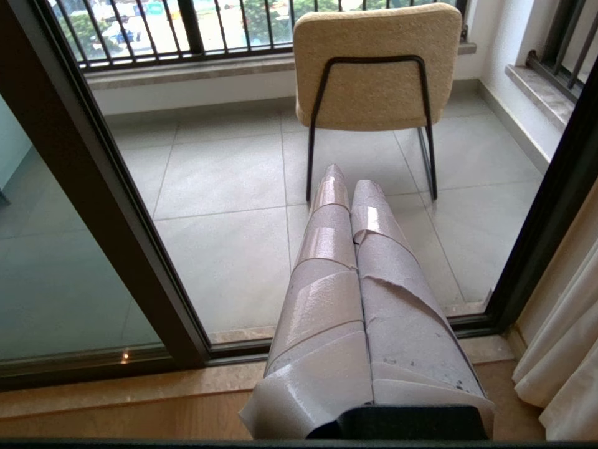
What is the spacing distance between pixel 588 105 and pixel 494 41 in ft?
5.341

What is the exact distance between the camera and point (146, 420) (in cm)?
113.8

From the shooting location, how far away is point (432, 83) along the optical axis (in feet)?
4.509

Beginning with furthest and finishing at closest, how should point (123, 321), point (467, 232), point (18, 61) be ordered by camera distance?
point (467, 232) → point (123, 321) → point (18, 61)

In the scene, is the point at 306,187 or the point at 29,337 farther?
the point at 306,187

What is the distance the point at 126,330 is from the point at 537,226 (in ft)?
3.545

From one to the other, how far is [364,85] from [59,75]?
0.987 metres

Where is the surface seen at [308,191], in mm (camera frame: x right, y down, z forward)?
(40, -137, 1744)

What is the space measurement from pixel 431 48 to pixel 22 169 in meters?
1.150

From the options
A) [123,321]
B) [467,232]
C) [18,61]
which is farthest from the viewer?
[467,232]

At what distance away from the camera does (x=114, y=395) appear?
1189mm

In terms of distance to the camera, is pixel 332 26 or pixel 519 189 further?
pixel 519 189

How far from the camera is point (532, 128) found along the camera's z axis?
1.823 m

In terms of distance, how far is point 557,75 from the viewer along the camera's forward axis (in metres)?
1.733

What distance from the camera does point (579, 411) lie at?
0.830m

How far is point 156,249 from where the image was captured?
3.052 feet

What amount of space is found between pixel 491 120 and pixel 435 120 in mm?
798

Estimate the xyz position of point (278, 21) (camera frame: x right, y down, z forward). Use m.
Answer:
(-0.108, -1.044, 2.105)

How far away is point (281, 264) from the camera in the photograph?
5.023ft

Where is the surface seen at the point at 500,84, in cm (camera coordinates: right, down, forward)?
(104.4, -72.4, 206.4)

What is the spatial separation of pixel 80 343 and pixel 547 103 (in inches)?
76.35

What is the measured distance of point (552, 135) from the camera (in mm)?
1681
